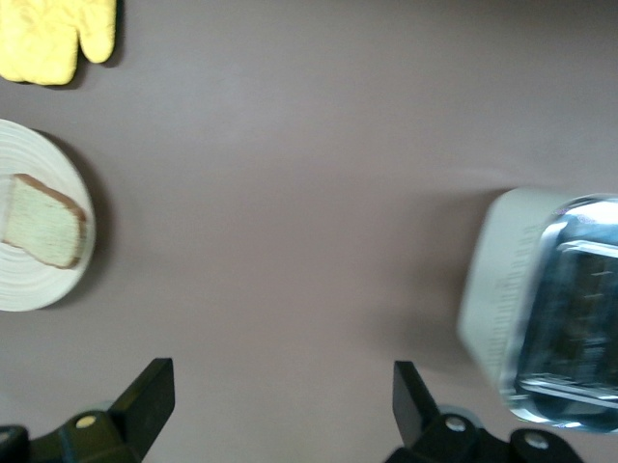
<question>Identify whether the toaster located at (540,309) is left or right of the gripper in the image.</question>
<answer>Right for the toaster located at (540,309).</answer>
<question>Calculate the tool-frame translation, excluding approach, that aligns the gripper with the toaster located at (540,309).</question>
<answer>Move 24.5 cm right and 4.2 cm down.</answer>
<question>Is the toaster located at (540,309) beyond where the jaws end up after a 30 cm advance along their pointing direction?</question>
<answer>nope</answer>
